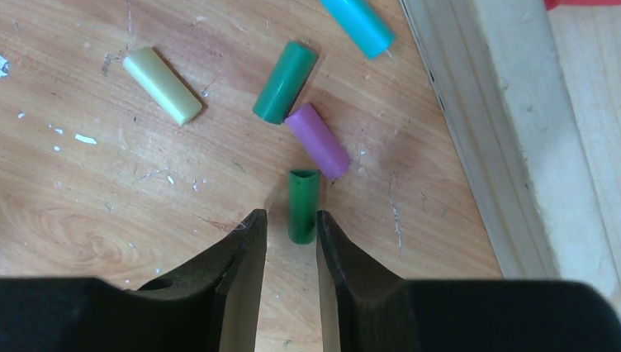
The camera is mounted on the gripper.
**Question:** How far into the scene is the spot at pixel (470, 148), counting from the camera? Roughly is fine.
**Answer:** 5 in

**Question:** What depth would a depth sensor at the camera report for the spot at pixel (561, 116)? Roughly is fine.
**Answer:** 4 in

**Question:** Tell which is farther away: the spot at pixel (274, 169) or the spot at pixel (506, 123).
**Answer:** the spot at pixel (274, 169)

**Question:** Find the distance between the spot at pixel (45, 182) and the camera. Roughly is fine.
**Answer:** 6 in

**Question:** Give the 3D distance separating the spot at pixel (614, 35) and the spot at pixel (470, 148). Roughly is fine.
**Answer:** 3 in

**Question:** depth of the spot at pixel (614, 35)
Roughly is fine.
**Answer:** 5 in

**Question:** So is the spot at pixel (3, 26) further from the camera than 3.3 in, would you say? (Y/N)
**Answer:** Y

